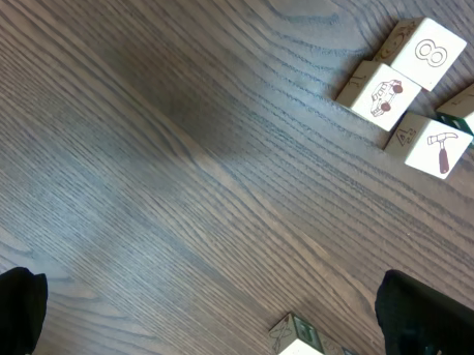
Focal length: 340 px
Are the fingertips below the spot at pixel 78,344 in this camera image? No.
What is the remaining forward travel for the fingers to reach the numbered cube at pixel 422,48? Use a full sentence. Measured along the approach axis, the fingertips are short of the numbered cube at pixel 422,48 by 0.126 m.
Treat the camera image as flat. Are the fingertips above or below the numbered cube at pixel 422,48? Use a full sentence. In the camera image, the fingertips are below the numbered cube at pixel 422,48.
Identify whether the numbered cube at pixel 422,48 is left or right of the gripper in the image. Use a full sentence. To center on the numbered cube at pixel 422,48, the arm must translate right.
